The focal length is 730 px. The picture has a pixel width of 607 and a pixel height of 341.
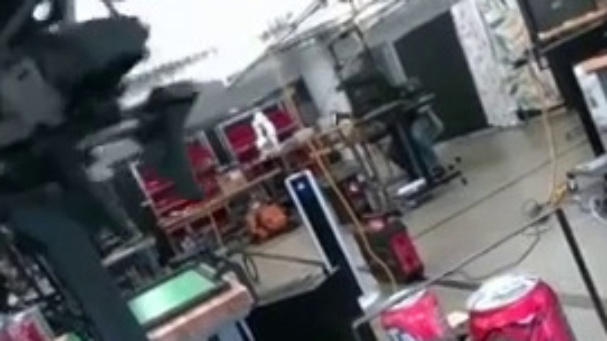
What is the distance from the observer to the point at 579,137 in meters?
5.24

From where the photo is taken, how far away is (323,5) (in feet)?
17.89

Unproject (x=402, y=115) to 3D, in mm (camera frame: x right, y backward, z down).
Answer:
(756, -5503, -407)

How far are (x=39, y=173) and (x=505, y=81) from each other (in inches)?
209.53

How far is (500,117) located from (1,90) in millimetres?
5269

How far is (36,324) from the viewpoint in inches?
89.13

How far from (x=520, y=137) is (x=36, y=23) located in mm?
5347

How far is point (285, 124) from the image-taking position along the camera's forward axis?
17.419 ft

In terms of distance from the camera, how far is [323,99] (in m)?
5.42

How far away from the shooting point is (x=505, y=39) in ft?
17.85

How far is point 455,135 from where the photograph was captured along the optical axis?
553.8cm

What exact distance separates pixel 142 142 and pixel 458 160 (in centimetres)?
514.2

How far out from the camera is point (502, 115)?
18.084 ft

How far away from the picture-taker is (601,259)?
361.7 cm

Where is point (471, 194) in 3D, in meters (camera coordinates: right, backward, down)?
(1.243, -5.257, 0.170)

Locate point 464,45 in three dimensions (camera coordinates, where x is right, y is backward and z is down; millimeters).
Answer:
(1231, -5514, -934)

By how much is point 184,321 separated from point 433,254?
2.97 metres
